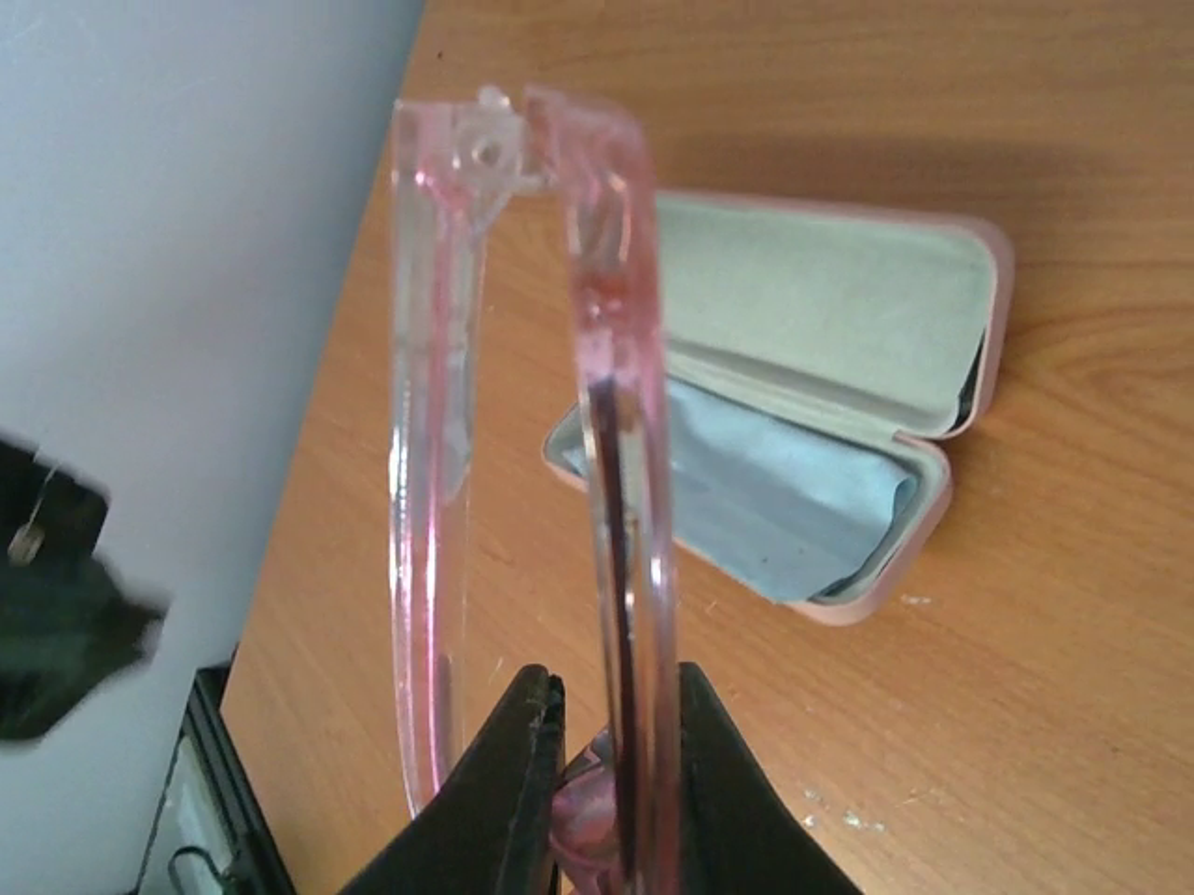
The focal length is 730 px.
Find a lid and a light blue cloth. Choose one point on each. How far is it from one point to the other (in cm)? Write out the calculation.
Lid: at (844, 316), depth ≈ 26.0 cm
Light blue cloth: at (786, 504), depth ≈ 26.1 cm
Offset in the image plane ≈ 7.0 cm
Depth offset = 26.1 - 26.0 = 0.1 cm
Straight-line distance = √(offset in the image plane² + depth offset²) = √(7.0² + 0.1²) = 7.0 cm
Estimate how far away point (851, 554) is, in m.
0.238
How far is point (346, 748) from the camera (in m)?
0.505
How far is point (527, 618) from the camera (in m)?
0.387
